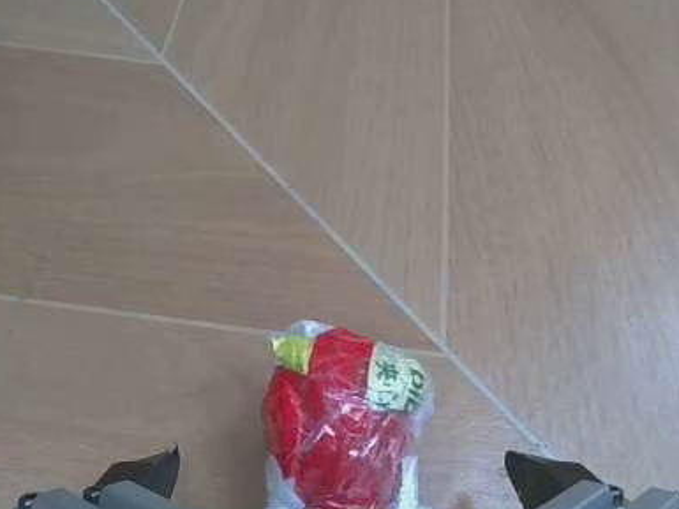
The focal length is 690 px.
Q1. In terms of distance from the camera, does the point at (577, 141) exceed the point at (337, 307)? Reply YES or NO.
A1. YES

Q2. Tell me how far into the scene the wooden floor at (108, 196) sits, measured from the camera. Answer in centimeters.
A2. ~29 cm

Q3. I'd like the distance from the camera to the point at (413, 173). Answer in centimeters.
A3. ~31 cm

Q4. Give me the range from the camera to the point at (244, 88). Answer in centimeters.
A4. ~33 cm

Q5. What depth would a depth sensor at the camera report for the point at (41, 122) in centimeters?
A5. ~31 cm

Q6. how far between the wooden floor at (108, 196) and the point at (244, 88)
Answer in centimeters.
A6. ~9 cm

